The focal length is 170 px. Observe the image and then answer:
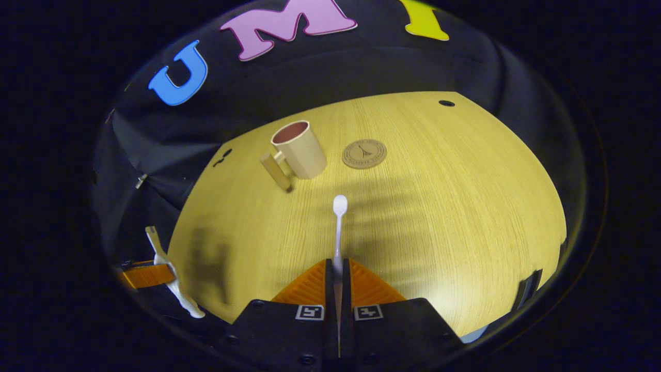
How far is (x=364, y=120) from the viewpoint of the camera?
15.83 inches

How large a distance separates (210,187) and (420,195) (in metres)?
0.58

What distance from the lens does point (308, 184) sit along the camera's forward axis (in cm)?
31.0

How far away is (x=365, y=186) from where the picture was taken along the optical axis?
0.27 m

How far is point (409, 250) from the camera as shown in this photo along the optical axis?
0.606 feet

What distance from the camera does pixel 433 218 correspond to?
0.20 metres

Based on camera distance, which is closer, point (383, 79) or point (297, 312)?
point (297, 312)

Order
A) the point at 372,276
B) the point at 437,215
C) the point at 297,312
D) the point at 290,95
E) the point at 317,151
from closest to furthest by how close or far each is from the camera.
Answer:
the point at 297,312 < the point at 372,276 < the point at 437,215 < the point at 317,151 < the point at 290,95

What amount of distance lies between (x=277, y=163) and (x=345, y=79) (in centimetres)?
42.9

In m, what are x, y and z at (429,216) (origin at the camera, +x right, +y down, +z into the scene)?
(0.138, 0.041, 0.203)

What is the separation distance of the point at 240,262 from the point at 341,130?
1.334 feet

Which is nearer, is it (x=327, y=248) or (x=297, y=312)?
(x=297, y=312)

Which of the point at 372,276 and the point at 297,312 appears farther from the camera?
the point at 372,276

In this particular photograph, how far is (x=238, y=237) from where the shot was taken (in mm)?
281

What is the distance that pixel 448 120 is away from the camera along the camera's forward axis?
1.020 feet

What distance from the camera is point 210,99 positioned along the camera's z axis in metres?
0.40

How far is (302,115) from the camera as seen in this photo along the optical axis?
539 mm

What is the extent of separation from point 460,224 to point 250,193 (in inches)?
16.16

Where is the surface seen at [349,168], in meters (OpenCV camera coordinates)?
(0.034, -0.047, 0.305)

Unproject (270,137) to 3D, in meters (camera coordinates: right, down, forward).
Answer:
(-0.204, -0.203, 0.502)

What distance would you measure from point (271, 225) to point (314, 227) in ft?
0.28

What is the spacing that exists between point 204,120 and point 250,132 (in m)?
0.24

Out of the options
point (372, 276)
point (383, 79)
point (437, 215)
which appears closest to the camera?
point (372, 276)
